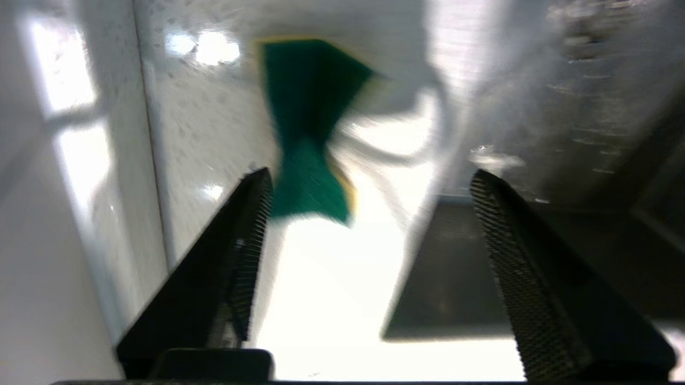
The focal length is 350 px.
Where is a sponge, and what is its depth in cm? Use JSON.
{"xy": [314, 76], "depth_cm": 15.2}
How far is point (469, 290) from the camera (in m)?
0.364
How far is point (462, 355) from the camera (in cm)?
31.7
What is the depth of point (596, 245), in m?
0.473
